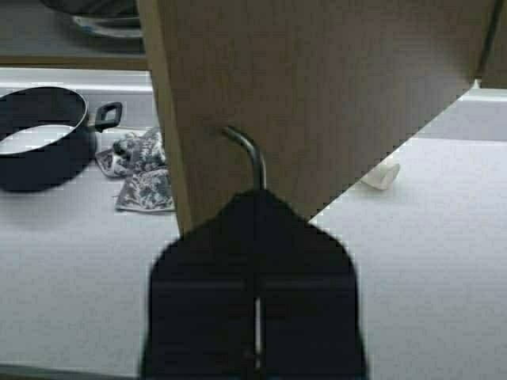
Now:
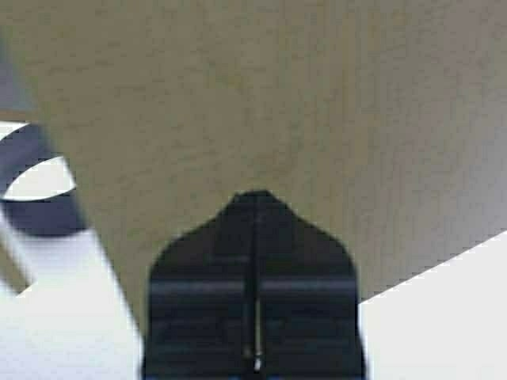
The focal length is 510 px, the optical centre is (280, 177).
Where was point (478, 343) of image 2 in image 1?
[401, 252]
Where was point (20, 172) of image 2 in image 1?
out of view
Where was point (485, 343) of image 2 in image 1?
[406, 251]
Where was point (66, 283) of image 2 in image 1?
[43, 227]
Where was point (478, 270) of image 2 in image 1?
[402, 198]
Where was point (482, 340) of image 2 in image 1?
[403, 249]
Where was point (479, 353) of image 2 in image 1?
[401, 258]
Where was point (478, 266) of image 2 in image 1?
[402, 195]
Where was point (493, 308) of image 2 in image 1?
[413, 225]
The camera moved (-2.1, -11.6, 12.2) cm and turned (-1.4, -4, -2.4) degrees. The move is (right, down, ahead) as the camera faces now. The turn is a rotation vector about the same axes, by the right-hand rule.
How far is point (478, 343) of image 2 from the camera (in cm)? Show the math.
Same point in image 1: (401, 252)
Lens distortion: small
Corrected for the turn = (401, 252) rotated by (1.4, 4, 2.4) degrees = (436, 246)
Parallax in y = 246 − 343 = -97 px
Pixels from centre = 246 − 177 = 69 px
Depth = (focal length × move down − pixels from centre × move ahead) ÷ parallax = (510 × (-11.6) − 69 × 12.2) ÷ (-97) = (-5916 − 841.8) ÷ (-97) = -6757.8 ÷ (-97) = 69.7 cm
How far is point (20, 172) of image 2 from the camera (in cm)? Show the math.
Same point in image 1: out of view, so can't triangulate
Depth by eye ≈ 94.8 cm
